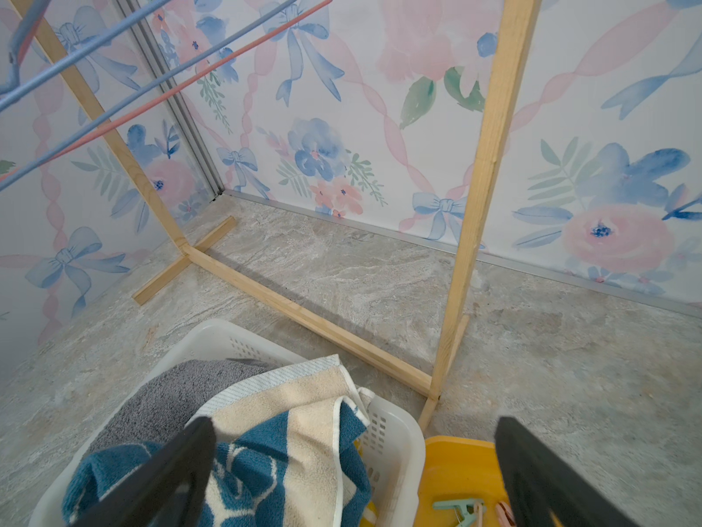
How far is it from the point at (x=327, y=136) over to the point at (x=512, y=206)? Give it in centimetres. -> 38.9 cm
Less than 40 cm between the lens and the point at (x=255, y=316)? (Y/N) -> N
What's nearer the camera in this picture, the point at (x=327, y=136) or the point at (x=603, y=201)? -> the point at (x=603, y=201)
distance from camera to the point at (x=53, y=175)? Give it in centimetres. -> 60.4 cm
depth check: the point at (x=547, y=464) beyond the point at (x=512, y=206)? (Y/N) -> N
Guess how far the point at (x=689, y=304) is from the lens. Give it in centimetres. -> 49.5 cm
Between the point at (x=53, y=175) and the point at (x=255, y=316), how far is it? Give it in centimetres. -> 48.8 cm
